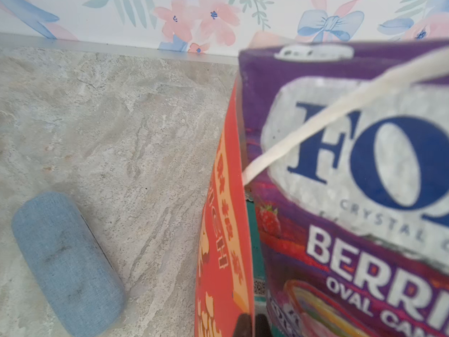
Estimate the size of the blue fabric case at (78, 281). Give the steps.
True size ≈ 15.7 cm
Edges: (30, 200), (106, 328)
Apparent size = √((106 − 30)² + (328 − 200)²) = 149 px
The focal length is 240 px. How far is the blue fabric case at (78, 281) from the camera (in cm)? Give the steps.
Depth = focal length × true size ÷ apparent size = 240 × 15.7 ÷ 149 = 25.3 cm
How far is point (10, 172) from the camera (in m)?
0.299
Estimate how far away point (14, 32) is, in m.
0.380
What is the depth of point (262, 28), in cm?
47.0
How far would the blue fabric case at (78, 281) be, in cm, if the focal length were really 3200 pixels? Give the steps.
Depth = focal length × true size ÷ apparent size = 3200 × 15.7 ÷ 149 = 337.2 cm
